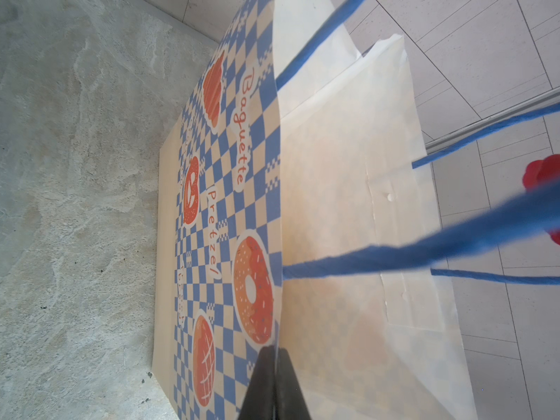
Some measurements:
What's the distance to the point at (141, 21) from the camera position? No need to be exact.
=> around 0.36m
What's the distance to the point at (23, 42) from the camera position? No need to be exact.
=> around 0.27m
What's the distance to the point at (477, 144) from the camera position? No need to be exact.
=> around 0.78m
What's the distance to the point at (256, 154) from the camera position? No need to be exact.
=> around 0.09m
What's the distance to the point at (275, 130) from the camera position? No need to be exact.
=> around 0.08m
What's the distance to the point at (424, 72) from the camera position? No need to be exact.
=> around 0.57m
